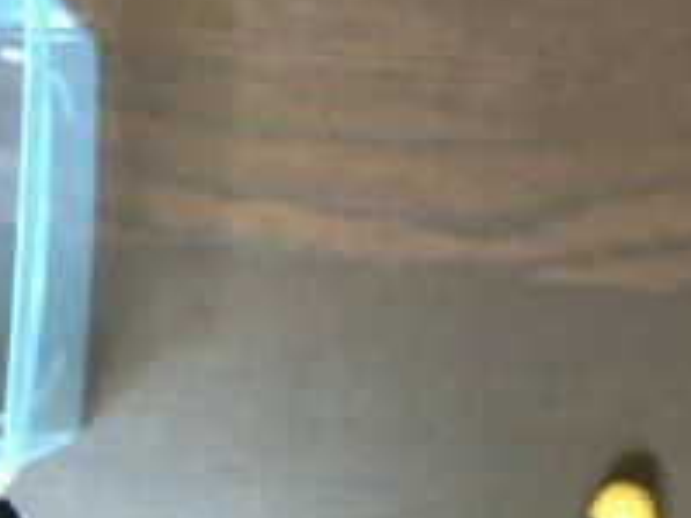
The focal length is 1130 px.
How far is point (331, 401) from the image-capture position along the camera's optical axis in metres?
0.452

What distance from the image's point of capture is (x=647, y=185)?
449mm

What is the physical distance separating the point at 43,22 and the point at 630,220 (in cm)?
22.9

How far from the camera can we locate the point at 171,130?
0.469 m

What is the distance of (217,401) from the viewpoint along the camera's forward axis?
0.456 m

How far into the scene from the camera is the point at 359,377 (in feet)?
1.484

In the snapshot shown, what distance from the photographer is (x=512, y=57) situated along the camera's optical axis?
0.459 metres

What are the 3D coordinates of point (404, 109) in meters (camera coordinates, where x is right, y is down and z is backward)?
(0.026, -0.061, -0.461)

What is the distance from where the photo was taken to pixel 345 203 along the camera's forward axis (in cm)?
46.0

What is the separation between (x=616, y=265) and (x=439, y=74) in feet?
0.350

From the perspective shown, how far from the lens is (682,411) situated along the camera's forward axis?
43.9cm

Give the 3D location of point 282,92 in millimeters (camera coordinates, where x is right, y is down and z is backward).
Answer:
(-23, -68, -466)

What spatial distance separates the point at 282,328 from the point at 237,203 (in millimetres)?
53

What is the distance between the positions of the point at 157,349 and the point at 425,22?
16.8cm

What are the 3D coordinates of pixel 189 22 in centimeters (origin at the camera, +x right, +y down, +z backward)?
(-6.1, -9.6, -47.3)

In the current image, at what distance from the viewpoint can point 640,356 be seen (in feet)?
1.452

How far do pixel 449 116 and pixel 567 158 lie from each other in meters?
0.051
